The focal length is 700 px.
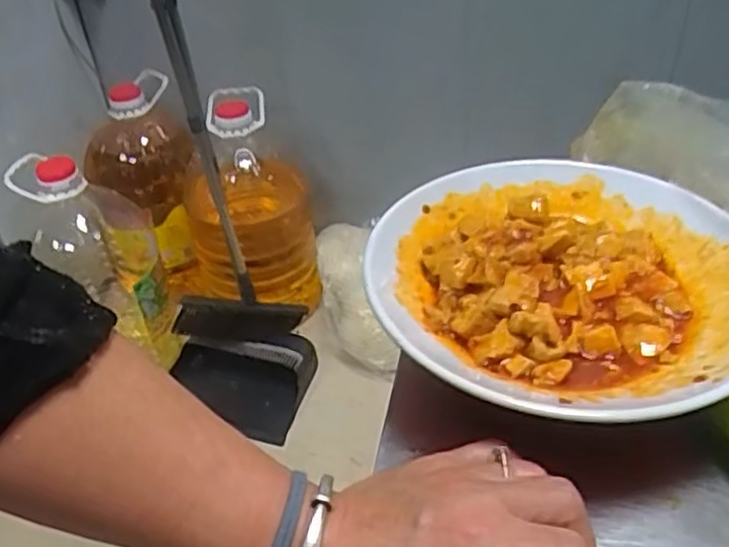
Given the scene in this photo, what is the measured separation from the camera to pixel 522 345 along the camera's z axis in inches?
14.15

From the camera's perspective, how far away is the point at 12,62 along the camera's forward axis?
121.5cm

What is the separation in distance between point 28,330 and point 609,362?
0.268 m

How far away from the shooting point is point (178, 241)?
1.469 meters

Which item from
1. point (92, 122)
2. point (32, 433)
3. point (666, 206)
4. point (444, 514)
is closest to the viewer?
point (32, 433)

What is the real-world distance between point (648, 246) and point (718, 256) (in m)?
0.038

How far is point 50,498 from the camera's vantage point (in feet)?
0.840

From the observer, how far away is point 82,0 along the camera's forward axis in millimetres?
1363

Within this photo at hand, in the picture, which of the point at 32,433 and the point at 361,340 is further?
the point at 361,340

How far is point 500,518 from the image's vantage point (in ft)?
0.880

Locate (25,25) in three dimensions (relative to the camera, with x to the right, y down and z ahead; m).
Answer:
(-0.613, -0.448, 1.229)

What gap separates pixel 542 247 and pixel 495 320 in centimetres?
6.9

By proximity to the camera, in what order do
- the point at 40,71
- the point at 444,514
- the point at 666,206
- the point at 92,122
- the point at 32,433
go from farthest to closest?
the point at 92,122
the point at 40,71
the point at 666,206
the point at 444,514
the point at 32,433

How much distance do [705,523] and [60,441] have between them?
0.274m

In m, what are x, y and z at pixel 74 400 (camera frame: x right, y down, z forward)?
(-0.106, 0.046, 0.251)

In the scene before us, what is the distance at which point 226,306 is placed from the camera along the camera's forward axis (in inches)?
53.96

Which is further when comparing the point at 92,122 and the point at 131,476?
the point at 92,122

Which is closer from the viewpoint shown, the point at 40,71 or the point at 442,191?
the point at 442,191

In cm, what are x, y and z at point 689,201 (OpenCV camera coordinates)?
(19.6, -4.3, 42.8)

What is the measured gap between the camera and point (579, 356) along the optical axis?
357 mm

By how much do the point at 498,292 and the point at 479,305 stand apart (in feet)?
0.043

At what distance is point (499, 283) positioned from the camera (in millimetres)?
384
